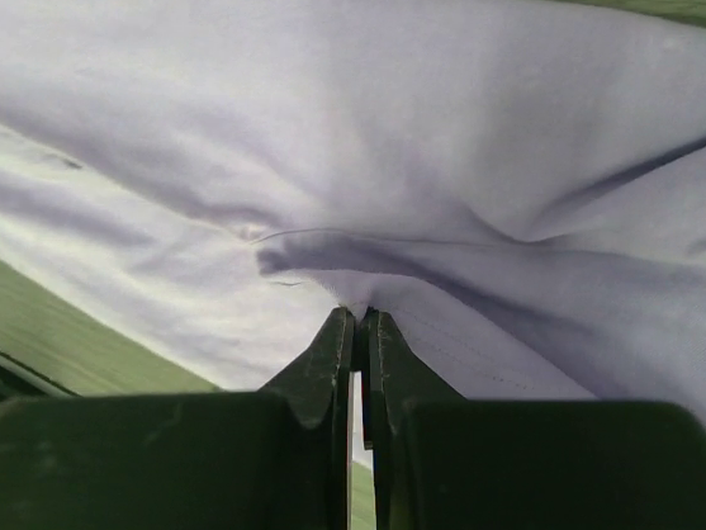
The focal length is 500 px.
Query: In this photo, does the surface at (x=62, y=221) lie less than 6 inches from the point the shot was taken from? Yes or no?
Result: no
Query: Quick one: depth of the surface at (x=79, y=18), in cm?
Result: The depth is 21.8 centimetres.
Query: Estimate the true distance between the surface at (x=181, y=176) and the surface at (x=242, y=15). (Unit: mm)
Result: 76 millimetres
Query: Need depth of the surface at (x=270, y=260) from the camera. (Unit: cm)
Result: 21.0 centimetres or so.
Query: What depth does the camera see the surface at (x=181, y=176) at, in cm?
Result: I'd say 21.9 centimetres.
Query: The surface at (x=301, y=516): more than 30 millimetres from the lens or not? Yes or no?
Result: yes
